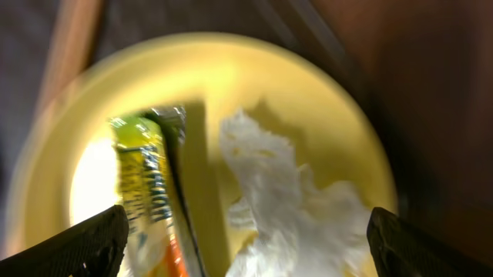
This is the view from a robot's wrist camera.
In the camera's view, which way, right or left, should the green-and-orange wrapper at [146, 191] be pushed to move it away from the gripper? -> left
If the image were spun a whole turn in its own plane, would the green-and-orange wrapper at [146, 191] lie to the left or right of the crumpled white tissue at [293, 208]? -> left
